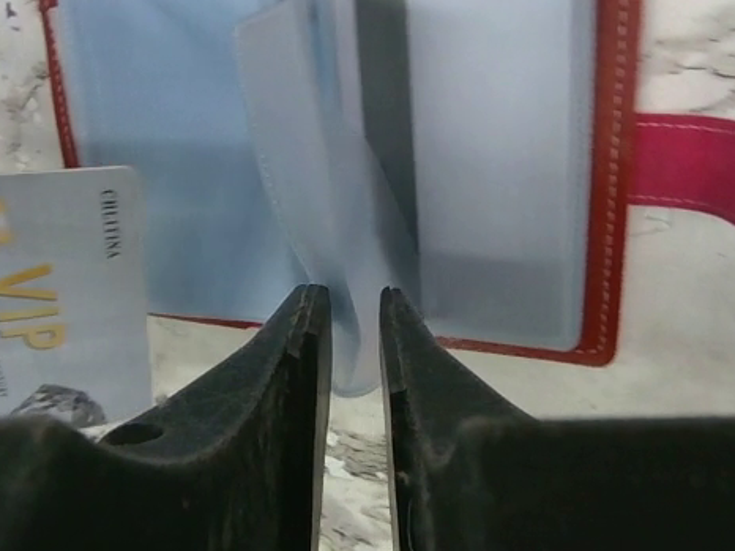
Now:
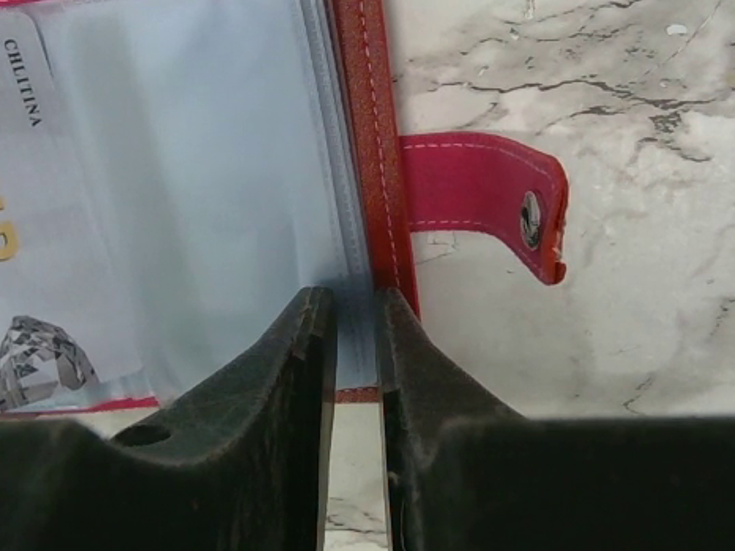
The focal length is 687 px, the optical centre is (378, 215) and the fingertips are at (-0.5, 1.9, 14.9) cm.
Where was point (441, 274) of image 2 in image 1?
[650, 249]
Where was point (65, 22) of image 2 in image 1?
out of view
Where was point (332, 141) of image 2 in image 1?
[573, 110]
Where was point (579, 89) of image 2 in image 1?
out of view
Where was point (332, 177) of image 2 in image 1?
[566, 144]
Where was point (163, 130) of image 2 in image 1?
[418, 83]
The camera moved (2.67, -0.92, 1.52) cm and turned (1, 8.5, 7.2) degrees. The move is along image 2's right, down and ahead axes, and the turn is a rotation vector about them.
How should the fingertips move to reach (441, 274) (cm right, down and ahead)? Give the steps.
Same point in image 1: (650, 249)
Lens distortion: small
Corrected for the turn = (650, 249) rotated by (-1, -8.5, -7.2) degrees = (541, 233)
Parallax in x = 541 − 441 = 100 px
Pixels from centre = 541 − 378 = 163 px
Depth = (focal length × move right − pixels from centre × move ahead) / parallax = (687 × 2.67 − 163 × 1.52) / 100 = (1834.29 − 247.76) / 100 = 1586.53 / 100 = 15.9 cm
Right of the camera = (x − centre x) × depth / focal length = (441 − 378) × 15.9 / 687 = 1.5 cm
Down from the camera = (y − centre y) × depth / focal length = (274 − 215) × 15.9 / 687 = 1.4 cm
From the fingertips = (right, down, depth) − fingertips = (1.5, 1.4, 15.9) − (-0.5, 1.9, 14.9) = (2.0, -0.5, 1.0) cm
Would the fingertips close on that exact spot? maybe
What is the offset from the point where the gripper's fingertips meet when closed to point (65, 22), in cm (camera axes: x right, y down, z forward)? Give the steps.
Same point in image 1: out of view, so can't triangulate
Estimated depth ≈ 13.4 cm
Right of the camera = (x − centre x) × depth / focal length = (65 − 378) × 13.4 / 687 = -6.1 cm
Down from the camera = (y − centre y) × depth / focal length = (22 − 215) × 13.4 / 687 = -3.8 cm
From the fingertips = (right, down, depth) − fingertips = (-6.1, -3.8, 13.4) − (-0.5, 1.9, 14.9) = (-5.6, -5.7, -1.5) cm
Would the fingertips close on that exact spot? no
